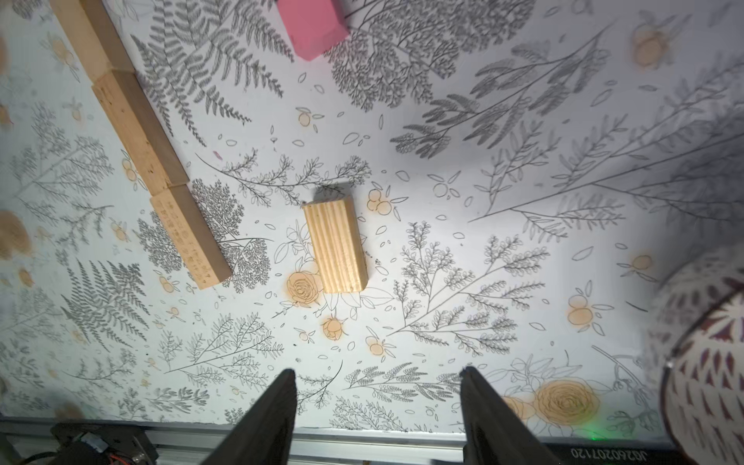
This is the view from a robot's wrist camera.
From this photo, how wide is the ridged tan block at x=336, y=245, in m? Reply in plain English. The real-world width of the ridged tan block at x=336, y=245 is close to 0.03 m.
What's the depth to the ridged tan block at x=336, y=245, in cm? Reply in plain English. The ridged tan block at x=336, y=245 sits 18 cm from the camera.
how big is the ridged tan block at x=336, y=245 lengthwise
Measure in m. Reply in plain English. Tip to tip, the ridged tan block at x=336, y=245 measures about 0.06 m.
